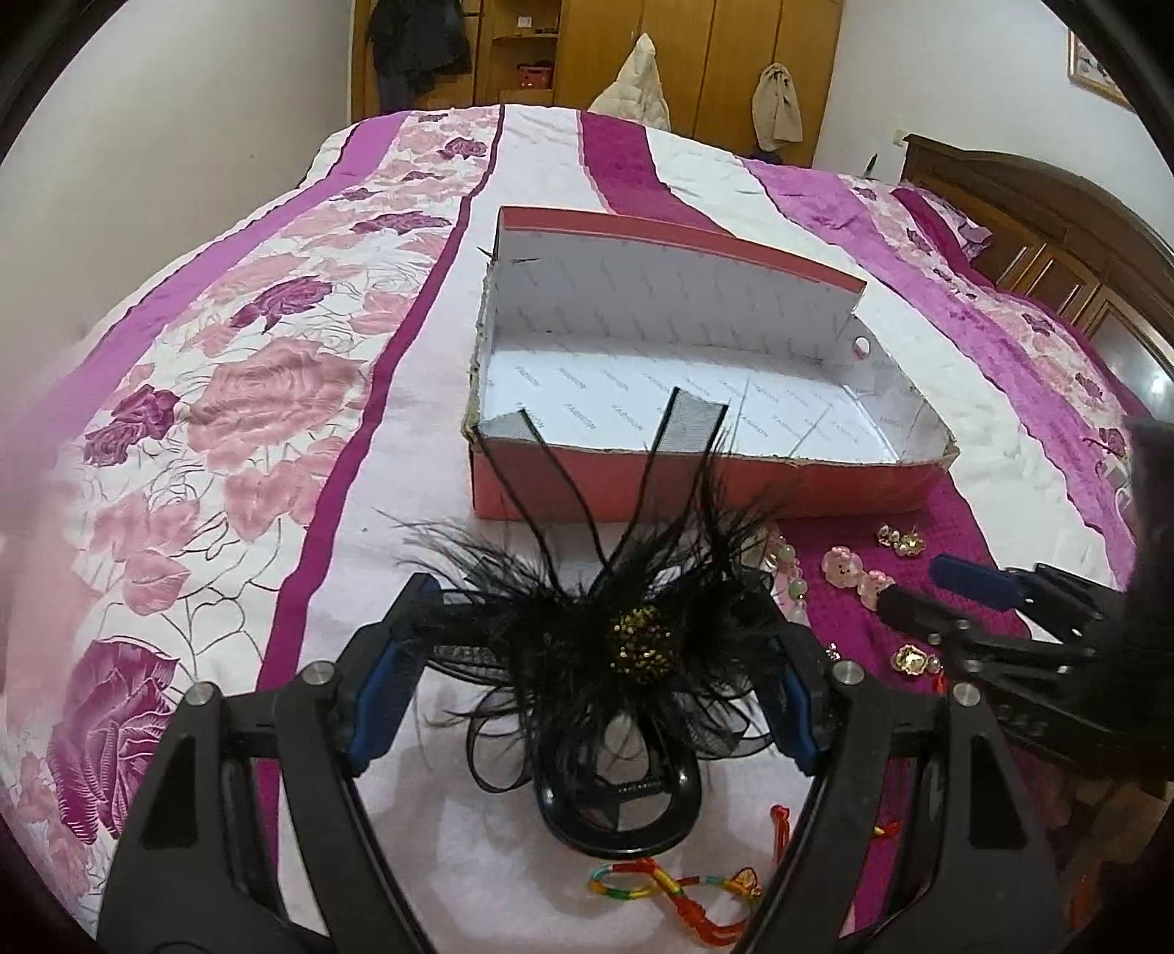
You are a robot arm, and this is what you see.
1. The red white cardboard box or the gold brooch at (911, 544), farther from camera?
red white cardboard box
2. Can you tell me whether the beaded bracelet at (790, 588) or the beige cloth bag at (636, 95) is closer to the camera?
beaded bracelet
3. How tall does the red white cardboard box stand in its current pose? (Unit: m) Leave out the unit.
0.076
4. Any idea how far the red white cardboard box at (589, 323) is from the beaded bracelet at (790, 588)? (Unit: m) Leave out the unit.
0.213
